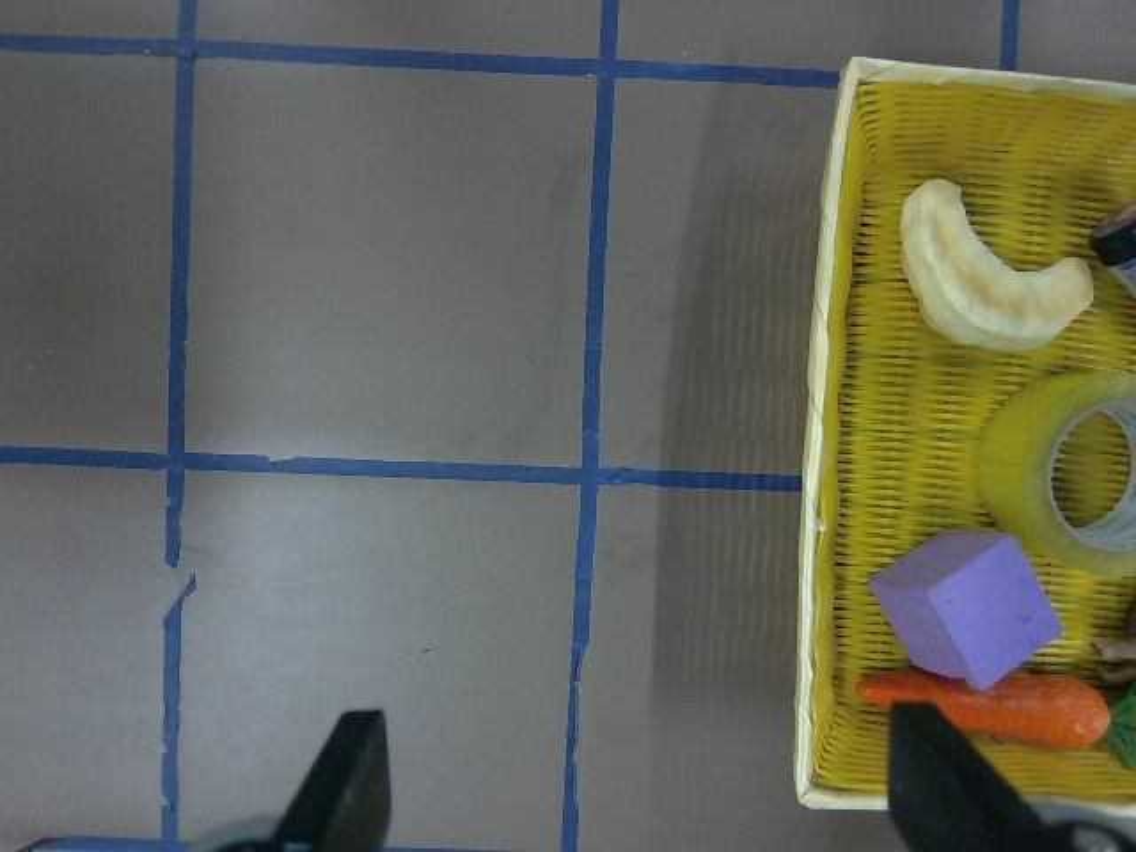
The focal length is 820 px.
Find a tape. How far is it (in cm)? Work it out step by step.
Pixel: (1026, 433)
Opposite edges: (1057, 377), (1057, 560)
Apparent size = 560 − 377 = 183 px
Real size ≈ 10.0 cm
Depth = focal length × real size / apparent size = 820 × 10.0 / 183 = 44.8 cm
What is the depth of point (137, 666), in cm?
49.2
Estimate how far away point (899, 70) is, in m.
0.42
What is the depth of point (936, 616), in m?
0.42
